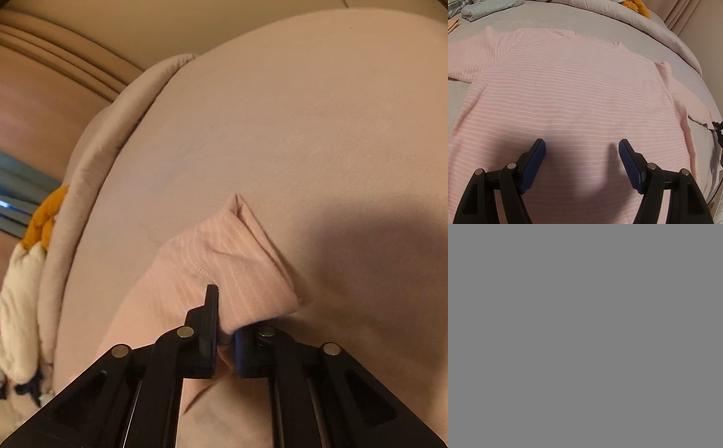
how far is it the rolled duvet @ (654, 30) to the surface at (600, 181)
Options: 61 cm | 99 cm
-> 61 cm
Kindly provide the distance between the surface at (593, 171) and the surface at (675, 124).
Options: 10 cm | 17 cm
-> 17 cm
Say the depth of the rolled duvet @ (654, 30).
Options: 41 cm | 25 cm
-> 41 cm
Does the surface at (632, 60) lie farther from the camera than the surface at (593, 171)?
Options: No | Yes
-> Yes
